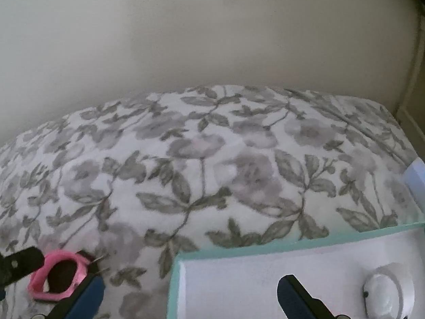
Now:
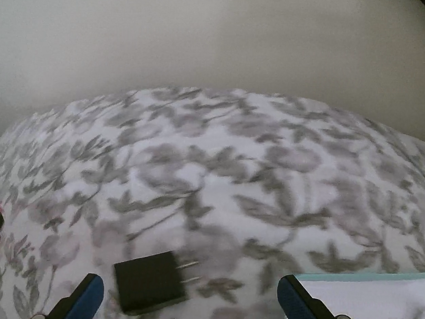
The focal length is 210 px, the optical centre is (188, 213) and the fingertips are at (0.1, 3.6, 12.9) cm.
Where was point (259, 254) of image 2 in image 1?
[157, 242]
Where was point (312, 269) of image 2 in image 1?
[212, 248]
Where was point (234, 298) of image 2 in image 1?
[139, 283]
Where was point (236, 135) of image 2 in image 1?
[144, 138]
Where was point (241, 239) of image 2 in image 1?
[141, 230]
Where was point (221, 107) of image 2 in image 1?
[135, 115]
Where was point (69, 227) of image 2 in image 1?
[22, 245]
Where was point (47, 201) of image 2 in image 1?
[5, 228]
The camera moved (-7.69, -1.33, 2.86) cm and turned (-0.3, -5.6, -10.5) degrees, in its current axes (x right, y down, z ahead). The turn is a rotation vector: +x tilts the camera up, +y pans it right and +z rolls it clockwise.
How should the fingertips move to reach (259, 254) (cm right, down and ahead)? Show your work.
In image 1: (157, 242)
Lens distortion: small
Corrected for the turn = (157, 242) rotated by (0.3, 5.6, 10.5) degrees = (173, 236)
Disparity in x = 173 − 259 = -86 px
Pixels from centre = 173 − 188 = -15 px
Depth = (focal length × move right − pixels from centre × move ahead) / disparity = (210 × (-7.69) − (-15) × 2.86) / (-86) = (-1614.9 − (-42.9)) / (-86) = -1572 / (-86) = 18.3 cm
Right of the camera ≈ 6.5 cm
Down from the camera ≈ 3.7 cm
Offset = (right, down, depth) − fingertips = (6.5, 3.7, 18.3) − (0.1, 3.6, 12.9) = (6.4, 0.1, 5.4) cm
Between the fingers? no
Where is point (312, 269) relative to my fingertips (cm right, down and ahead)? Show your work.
In image 1: (212, 248)
Lens distortion: too large to triangulate
Depth by eye ≈ 15.8 cm
Right of the camera ≈ 11.0 cm
Down from the camera ≈ 4.9 cm
Offset = (right, down, depth) − fingertips = (11.0, 4.9, 15.8) − (0.1, 3.6, 12.9) = (10.9, 1.3, 2.9) cm
Between the fingers? no
